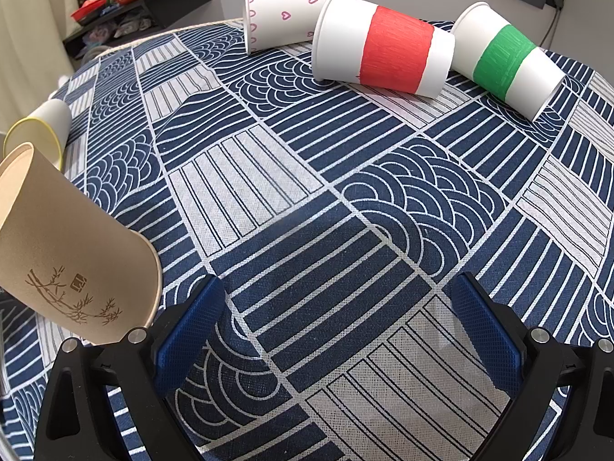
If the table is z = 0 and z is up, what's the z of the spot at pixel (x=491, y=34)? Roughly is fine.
6 centimetres
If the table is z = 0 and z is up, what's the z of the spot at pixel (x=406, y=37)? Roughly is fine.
5 centimetres
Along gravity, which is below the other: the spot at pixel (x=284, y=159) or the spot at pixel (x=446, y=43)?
The spot at pixel (x=284, y=159)
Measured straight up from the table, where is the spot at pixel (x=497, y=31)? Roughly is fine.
6 centimetres
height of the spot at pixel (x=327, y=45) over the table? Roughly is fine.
4 centimetres
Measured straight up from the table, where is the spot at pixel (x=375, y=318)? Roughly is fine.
0 centimetres
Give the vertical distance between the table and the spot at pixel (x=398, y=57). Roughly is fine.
4 centimetres
